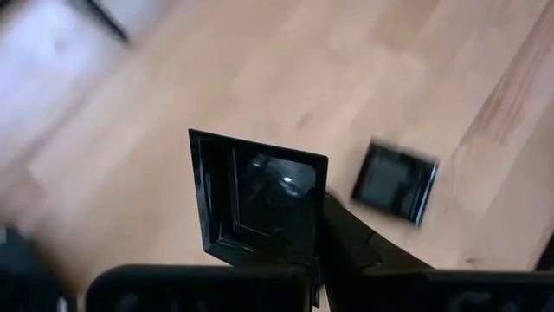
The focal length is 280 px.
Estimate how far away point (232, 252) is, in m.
0.124
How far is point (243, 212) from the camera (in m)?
0.129
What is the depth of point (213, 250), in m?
0.124
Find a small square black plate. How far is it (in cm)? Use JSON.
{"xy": [393, 185], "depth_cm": 26.8}
